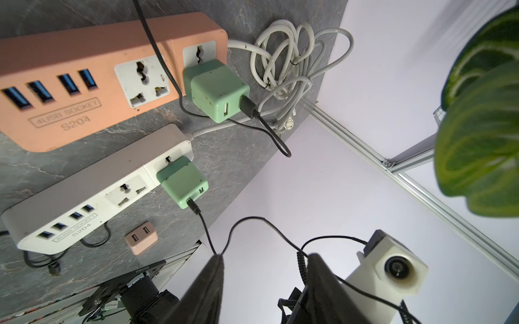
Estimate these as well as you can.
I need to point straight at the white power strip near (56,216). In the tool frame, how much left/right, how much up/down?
Left 17.3 centimeters / down 2.1 centimeters
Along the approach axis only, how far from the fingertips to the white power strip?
About 5.4 centimeters
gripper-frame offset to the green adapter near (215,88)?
Left 3.8 centimeters / up 6.9 centimeters / forward 9.6 centimeters
